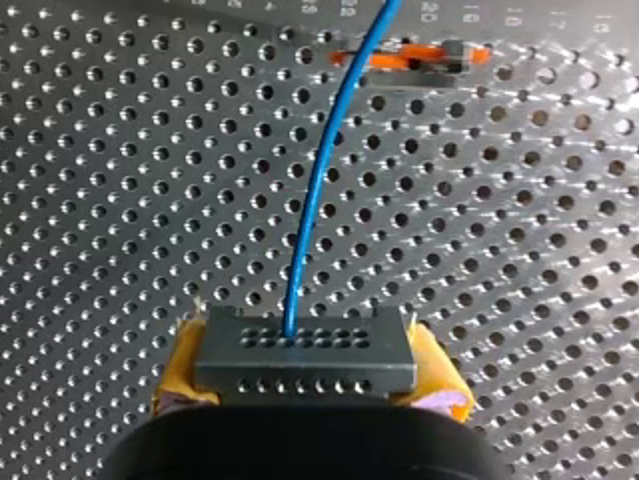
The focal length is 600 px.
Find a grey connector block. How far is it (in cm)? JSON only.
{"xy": [344, 365], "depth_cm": 10.9}
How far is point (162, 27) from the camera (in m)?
0.326
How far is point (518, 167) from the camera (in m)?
0.307
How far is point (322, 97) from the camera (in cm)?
31.9
